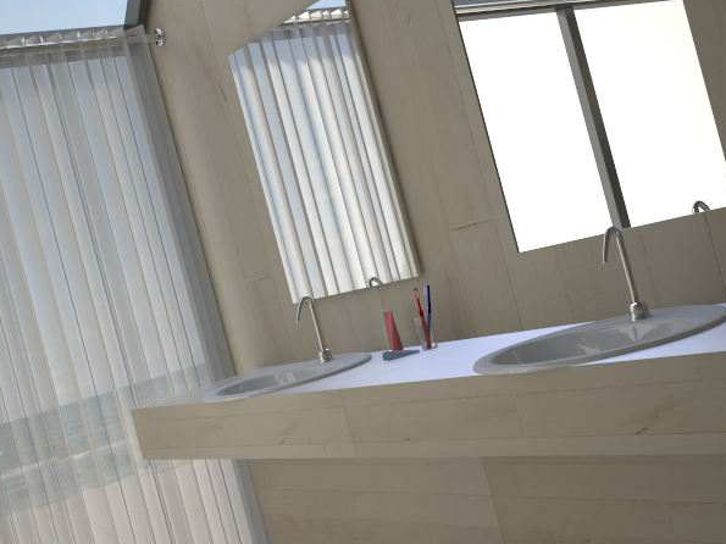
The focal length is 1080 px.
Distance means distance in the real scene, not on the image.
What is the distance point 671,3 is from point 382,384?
3.51 feet

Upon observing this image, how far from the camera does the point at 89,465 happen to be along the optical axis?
3589mm

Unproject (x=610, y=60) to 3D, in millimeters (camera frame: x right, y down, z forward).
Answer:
(571, -489, 2511)

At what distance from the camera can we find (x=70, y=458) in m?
3.53

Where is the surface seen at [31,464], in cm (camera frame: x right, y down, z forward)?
(-108, 62, 347)

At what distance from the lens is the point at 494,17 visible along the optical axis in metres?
2.75

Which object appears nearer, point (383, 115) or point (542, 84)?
point (542, 84)

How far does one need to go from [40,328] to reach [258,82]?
110cm

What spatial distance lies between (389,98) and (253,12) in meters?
0.70

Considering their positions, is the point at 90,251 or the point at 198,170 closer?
the point at 90,251

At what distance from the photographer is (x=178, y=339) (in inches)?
153

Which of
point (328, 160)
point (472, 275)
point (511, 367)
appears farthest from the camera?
point (328, 160)

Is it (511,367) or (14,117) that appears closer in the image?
(511,367)

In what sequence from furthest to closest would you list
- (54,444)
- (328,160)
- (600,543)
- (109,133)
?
(109,133)
(54,444)
(328,160)
(600,543)

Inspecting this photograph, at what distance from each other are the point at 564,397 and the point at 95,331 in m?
2.02

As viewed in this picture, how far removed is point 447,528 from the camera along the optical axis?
10.2ft

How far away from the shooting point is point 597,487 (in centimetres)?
264

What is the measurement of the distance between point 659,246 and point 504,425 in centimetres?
60

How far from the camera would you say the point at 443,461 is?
10.0 feet

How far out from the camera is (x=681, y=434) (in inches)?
75.7

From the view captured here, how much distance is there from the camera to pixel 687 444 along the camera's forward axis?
1.92 metres

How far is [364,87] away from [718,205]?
115cm

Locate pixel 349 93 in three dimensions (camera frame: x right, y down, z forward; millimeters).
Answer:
(-40, -531, 3198)
